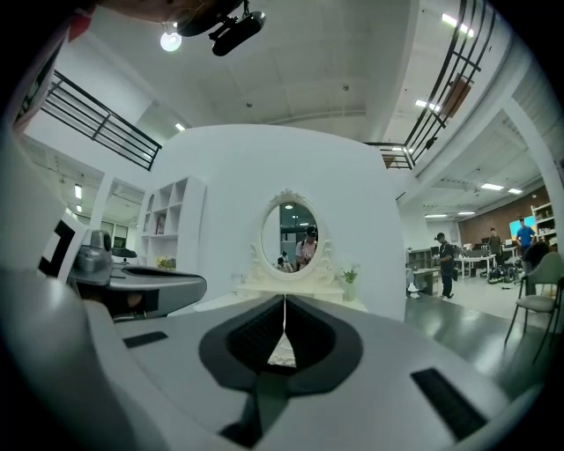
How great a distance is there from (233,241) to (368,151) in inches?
59.25

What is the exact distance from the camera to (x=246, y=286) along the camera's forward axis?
942 mm

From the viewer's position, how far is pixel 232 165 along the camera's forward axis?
133.9cm

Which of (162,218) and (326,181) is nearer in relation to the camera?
(326,181)

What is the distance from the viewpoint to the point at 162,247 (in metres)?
1.299

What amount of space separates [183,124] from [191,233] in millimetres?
5285

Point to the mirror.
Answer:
(291, 232)

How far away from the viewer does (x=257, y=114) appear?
3.778 metres

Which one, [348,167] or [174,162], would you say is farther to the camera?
[174,162]

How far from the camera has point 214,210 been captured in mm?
1273

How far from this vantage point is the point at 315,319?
2.67 inches

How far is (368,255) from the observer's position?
2.786 feet

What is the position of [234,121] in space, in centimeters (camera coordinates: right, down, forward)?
(-181.1, -392.2, 396.6)

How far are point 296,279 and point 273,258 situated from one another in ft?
0.798

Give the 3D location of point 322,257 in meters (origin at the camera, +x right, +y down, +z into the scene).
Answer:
(0.266, 0.207, 0.890)

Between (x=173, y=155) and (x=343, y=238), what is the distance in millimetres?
2942

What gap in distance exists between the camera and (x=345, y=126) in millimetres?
3951

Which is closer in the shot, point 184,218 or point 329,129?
point 184,218
